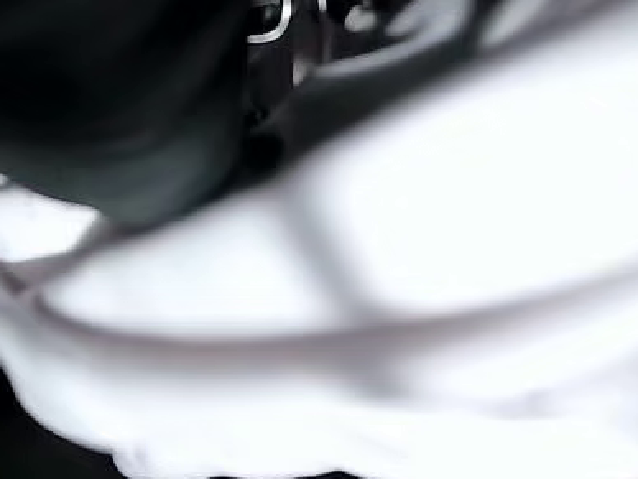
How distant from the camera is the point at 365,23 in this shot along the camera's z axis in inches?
4.40

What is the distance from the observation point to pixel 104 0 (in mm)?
63

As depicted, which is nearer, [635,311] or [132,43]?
[132,43]

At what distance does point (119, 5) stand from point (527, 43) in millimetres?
59

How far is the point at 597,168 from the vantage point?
0.09 meters

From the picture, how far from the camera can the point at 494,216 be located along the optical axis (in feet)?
0.29

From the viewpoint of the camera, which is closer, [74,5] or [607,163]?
[74,5]

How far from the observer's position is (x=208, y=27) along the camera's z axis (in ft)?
0.24

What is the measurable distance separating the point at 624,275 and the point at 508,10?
0.160 ft

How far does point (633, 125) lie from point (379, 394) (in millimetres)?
58

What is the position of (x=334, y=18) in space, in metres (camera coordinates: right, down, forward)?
(0.003, -0.045, 0.111)

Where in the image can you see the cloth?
(433, 264)

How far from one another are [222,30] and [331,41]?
44 mm

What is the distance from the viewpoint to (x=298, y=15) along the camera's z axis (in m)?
0.11

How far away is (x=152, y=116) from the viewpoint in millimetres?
74

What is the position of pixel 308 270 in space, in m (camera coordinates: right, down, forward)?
(-0.002, 0.005, 0.088)

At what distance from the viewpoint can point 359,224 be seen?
8.6 cm
